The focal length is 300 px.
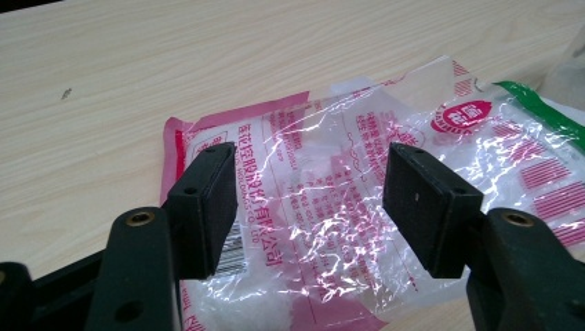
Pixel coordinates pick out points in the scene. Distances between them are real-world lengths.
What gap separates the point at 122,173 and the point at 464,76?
0.218m

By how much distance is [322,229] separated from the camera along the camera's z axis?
146 mm

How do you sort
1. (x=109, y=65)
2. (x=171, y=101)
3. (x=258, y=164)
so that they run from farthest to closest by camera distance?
(x=109, y=65) > (x=171, y=101) > (x=258, y=164)

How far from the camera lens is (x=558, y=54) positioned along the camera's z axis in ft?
0.912

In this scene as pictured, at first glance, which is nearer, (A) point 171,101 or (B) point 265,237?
(B) point 265,237

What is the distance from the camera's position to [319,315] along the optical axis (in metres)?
0.124

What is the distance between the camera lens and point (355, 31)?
0.313 meters

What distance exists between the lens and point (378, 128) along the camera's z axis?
160 mm

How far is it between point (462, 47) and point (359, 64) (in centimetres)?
10.7

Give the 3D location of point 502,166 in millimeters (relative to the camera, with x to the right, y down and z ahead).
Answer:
(93, 0, 132)

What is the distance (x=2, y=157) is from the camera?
21.1 centimetres

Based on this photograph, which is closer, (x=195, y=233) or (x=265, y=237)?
(x=195, y=233)

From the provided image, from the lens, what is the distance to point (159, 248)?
2.43 inches

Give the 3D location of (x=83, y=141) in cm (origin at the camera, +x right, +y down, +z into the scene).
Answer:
(-15.4, -1.8, 22.0)

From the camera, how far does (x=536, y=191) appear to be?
0.121 m

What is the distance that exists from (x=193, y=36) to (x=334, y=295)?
0.293m

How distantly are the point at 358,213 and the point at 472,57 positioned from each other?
0.228m

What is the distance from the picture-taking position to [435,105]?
0.532ft

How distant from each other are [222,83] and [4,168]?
0.166 m

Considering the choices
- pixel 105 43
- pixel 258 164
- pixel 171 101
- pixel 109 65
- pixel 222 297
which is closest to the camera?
pixel 222 297

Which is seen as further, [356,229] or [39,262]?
[39,262]

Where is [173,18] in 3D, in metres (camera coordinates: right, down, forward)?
(-0.136, -0.169, 0.341)
